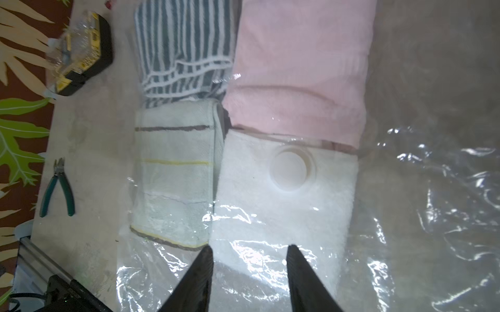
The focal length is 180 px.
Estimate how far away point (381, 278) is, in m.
0.183
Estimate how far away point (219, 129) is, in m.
0.234
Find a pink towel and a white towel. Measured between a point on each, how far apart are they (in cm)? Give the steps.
Pink towel: pixel (297, 90), depth ≈ 18.9 cm
White towel: pixel (179, 131), depth ≈ 25.7 cm
Offset in the image plane ≈ 15.7 cm
Depth offset = 25.7 − 18.9 = 6.8 cm
Distance = √(offset in the image plane² + depth offset²) = √(15.7² + 6.8²) = 17.1 cm
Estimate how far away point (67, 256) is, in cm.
40.6
